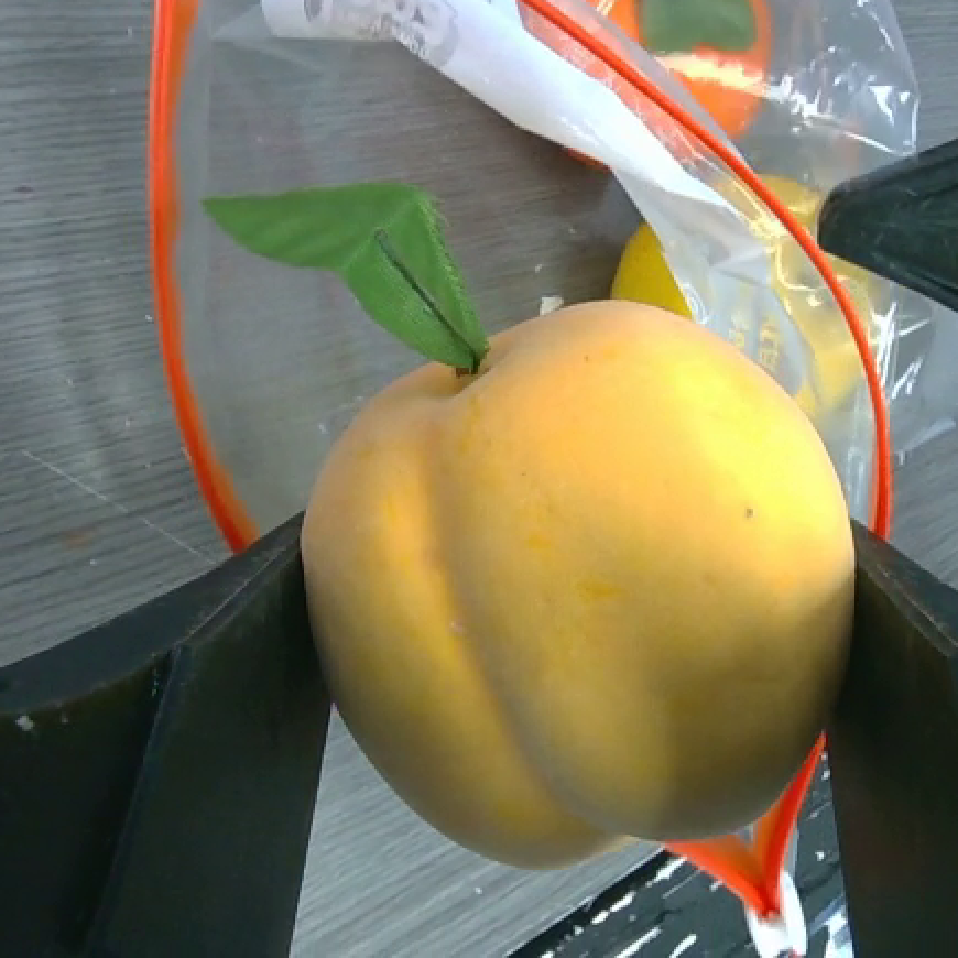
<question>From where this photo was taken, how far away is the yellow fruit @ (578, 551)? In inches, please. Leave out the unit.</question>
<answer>3.7</answer>
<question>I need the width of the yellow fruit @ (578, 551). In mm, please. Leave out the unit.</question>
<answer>69</answer>
